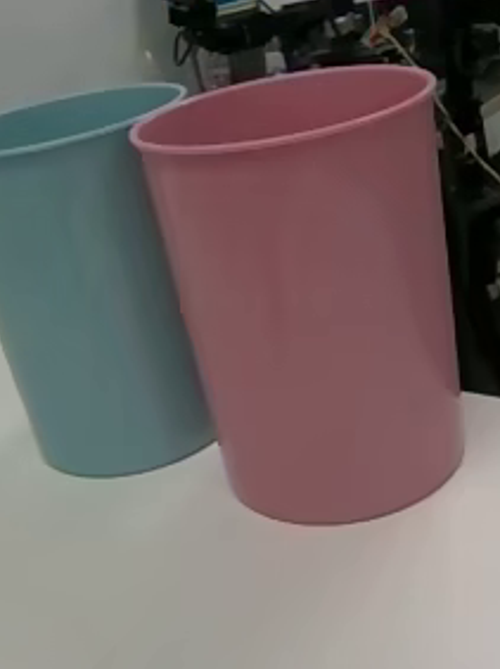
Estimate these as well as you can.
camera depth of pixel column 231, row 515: 550 millimeters
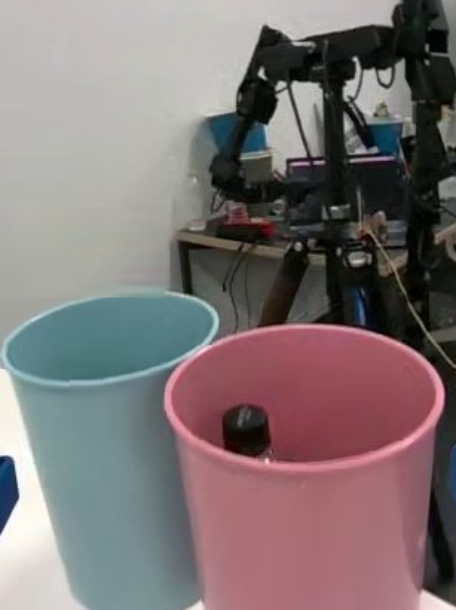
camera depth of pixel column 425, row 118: 773 millimeters
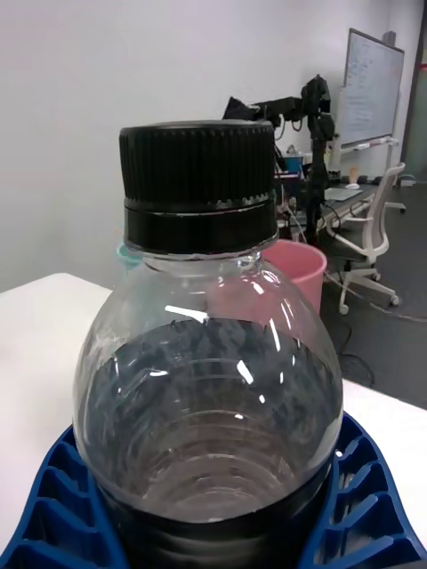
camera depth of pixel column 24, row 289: 986 millimeters
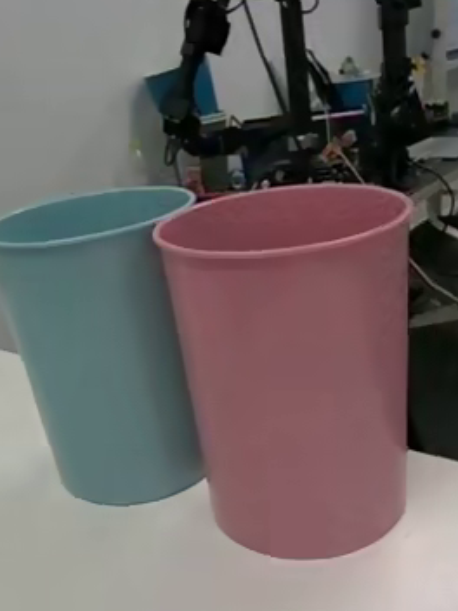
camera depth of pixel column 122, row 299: 479 millimeters
